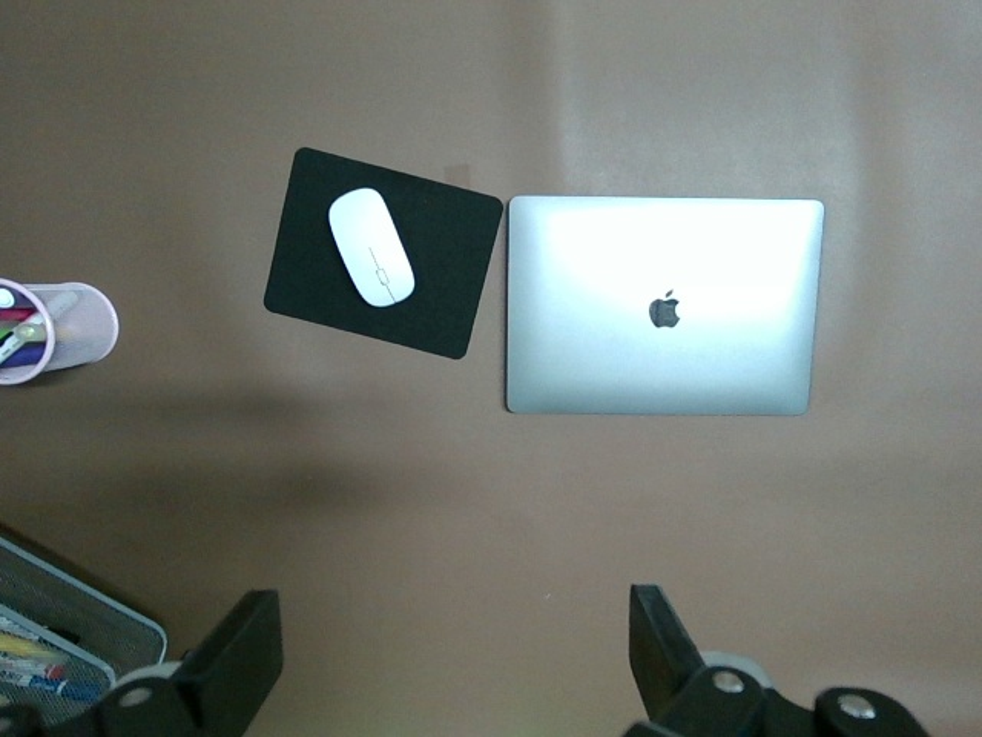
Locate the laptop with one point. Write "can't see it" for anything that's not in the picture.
column 662, row 306
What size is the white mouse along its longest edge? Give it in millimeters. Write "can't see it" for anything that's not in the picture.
114 mm
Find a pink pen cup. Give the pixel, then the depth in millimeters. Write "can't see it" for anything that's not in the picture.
column 69, row 330, 549 mm
